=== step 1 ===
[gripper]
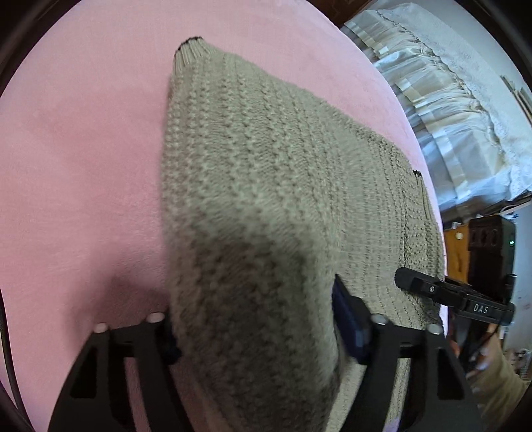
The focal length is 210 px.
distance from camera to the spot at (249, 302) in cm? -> 7.1 cm.
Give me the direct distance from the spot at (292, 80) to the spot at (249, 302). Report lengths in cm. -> 26.0 cm.
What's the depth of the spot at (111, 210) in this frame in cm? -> 9.7 cm.
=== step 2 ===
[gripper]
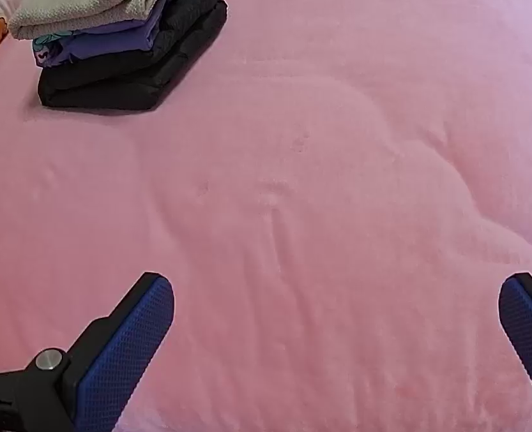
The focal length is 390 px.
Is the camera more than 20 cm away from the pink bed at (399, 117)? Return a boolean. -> True
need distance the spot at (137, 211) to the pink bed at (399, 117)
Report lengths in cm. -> 40.7 cm.
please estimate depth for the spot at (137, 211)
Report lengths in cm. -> 53.6 cm.
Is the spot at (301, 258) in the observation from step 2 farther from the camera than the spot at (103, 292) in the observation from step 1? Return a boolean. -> True
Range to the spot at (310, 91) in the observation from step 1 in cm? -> 22.0 cm.
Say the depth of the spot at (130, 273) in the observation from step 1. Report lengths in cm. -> 9.6 cm.
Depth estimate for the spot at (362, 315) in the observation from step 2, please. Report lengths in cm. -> 42.7 cm.
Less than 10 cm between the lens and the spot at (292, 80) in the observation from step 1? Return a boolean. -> False
